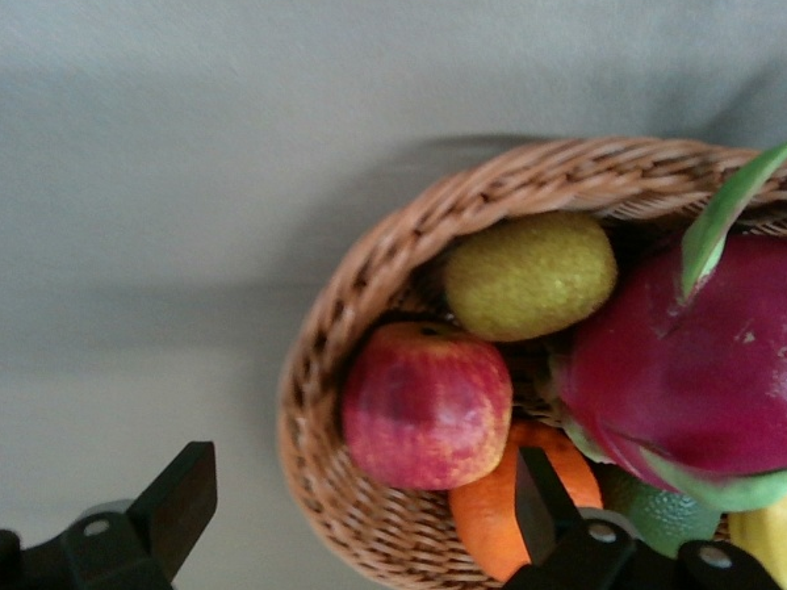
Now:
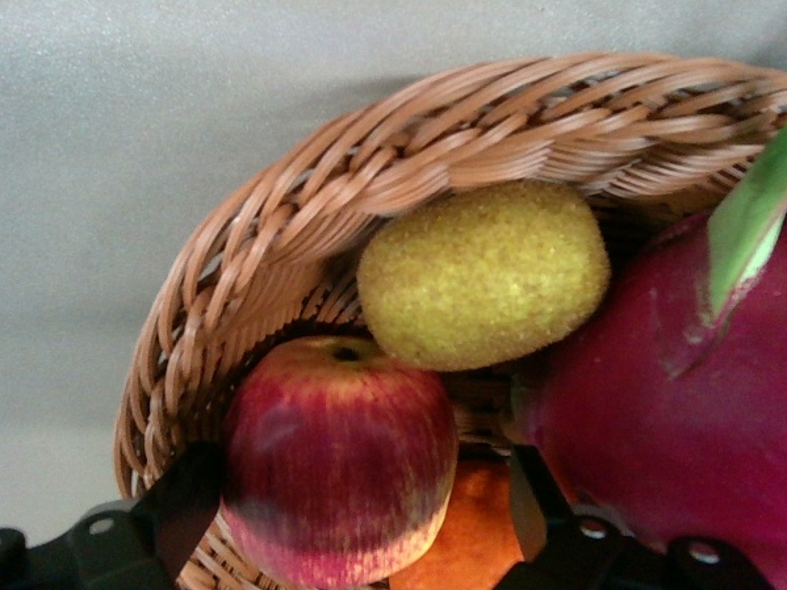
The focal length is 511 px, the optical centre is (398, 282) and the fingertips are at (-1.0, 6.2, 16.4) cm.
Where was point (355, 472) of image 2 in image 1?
[453, 403]
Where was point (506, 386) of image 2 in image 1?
[540, 359]
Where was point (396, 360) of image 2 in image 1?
[472, 334]
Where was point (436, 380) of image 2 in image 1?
[497, 349]
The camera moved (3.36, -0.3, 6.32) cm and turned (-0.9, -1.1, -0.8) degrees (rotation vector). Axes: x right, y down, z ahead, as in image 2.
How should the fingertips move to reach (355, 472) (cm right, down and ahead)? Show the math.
In image 1: (453, 403)
Lens distortion: small
With the camera's turn undone = (453, 403) rotated by (0.9, 1.1, 0.8) degrees = (461, 396)
Shift in x = 461 - 355 = 106 px
Pixels from centre = 461 - 398 = 63 px
Depth = (focal length · move right - pixels from centre · move ahead) / shift = (511 · 3.36 - 63 · 6.32) / 106 = (1716.96 - 398.16) / 106 = 1318.8 / 106 = 12.4 cm
Right of the camera = (x - centre x) · depth / focal length = (355 - 398) · 12.4 / 511 = -1.0 cm
Down from the camera = (y - centre y) · depth / focal length = (472 - 282) · 12.4 / 511 = 4.6 cm
Offset = (right, down, depth) - fingertips = (-1.0, 4.6, 12.4) - (-1.0, 6.2, 16.4) = (0.0, -1.6, -4.0) cm
Between the fingers? no
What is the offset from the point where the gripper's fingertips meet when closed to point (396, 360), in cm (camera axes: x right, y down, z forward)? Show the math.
In image 1: (472, 334)
Lens distortion: small
With the camera's turn undone = (472, 334) rotated by (0.9, 1.1, 0.8) degrees = (481, 327)
Shift in x = 481 - 396 = 85 px
Pixels from centre = 481 - 398 = 83 px
Depth = (focal length · move right - pixels from centre · move ahead) / shift = (511 · 3.36 - 83 · 6.32) / 85 = (1716.96 - 524.56) / 85 = 1192.4 / 85 = 14.0 cm
Right of the camera = (x - centre x) · depth / focal length = (396 - 398) · 14.0 / 511 = -0.1 cm
Down from the camera = (y - centre y) · depth / focal length = (360 - 282) · 14.0 / 511 = 2.1 cm
Offset = (right, down, depth) - fingertips = (-0.1, 2.1, 14.0) - (-1.0, 6.2, 16.4) = (0.9, -4.1, -2.4) cm
Between the fingers? no
